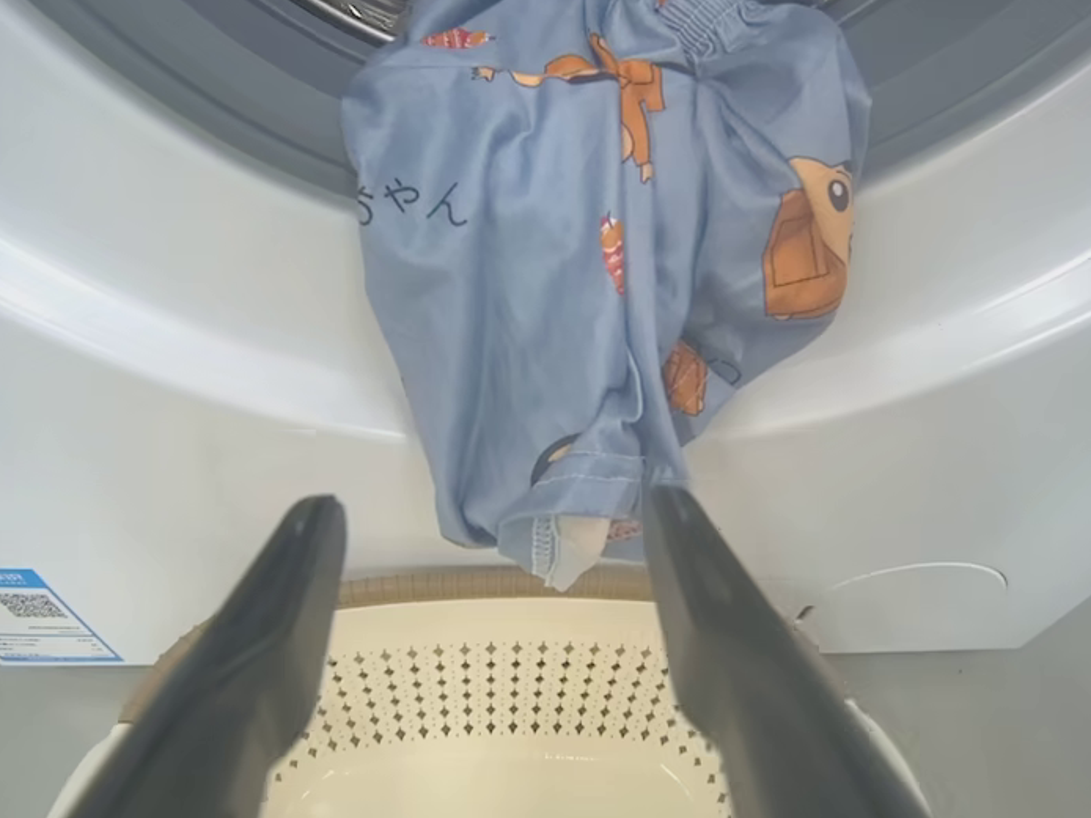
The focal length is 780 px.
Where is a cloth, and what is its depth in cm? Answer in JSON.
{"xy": [604, 114], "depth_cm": 20.5}
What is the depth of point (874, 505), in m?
0.314
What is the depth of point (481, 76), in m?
0.211
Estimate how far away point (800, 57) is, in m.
0.199
